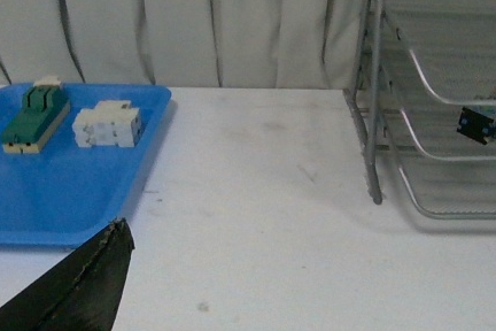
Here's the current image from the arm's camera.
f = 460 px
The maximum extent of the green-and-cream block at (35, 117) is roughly 111 millimetres.
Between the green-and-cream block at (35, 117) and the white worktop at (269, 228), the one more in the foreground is the white worktop.
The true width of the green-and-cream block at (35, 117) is 54 millimetres.
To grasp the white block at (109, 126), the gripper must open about 82 millimetres.
